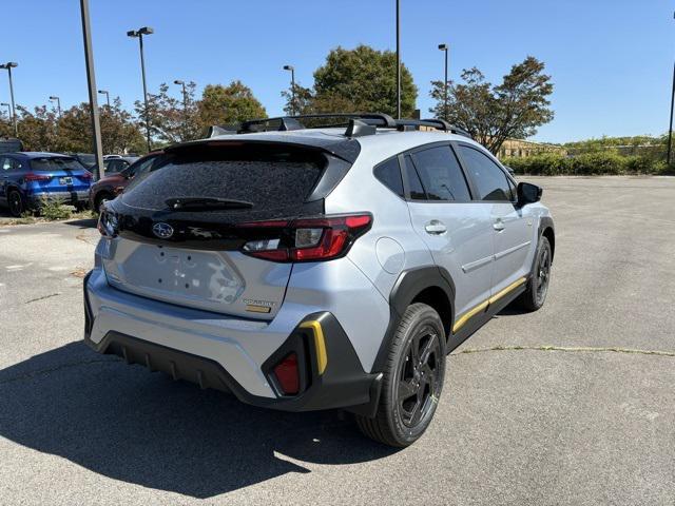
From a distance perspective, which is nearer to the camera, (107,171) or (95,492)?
(95,492)

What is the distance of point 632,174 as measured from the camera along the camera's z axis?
3650cm

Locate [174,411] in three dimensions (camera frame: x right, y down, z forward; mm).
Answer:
(-991, 965, 3311)

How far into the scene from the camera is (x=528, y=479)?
8.63ft

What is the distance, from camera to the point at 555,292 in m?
6.15

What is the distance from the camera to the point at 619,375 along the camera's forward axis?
3830 millimetres

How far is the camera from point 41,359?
13.4 feet

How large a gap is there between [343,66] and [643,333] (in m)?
51.2

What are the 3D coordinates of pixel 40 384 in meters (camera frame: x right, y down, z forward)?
(-2.01, 0.89, 3.68)

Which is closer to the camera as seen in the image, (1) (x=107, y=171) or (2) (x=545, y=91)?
(1) (x=107, y=171)

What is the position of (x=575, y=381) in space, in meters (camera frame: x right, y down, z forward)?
(1.64, 0.88, 3.75)

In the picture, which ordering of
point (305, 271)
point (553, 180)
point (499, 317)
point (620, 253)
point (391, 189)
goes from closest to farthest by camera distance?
point (305, 271) < point (391, 189) < point (499, 317) < point (620, 253) < point (553, 180)

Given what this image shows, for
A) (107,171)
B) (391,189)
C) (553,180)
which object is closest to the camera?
(391,189)

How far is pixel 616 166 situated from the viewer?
37281mm

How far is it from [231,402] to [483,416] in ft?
5.11

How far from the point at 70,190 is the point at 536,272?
1174 centimetres

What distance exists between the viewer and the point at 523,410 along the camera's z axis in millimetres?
3322

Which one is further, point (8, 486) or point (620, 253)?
point (620, 253)

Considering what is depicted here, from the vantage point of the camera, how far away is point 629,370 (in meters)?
3.93

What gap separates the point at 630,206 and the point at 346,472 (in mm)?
16222

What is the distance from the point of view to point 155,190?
293 centimetres

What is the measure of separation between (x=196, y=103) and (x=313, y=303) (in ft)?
88.2

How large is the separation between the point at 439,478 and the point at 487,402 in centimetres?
92
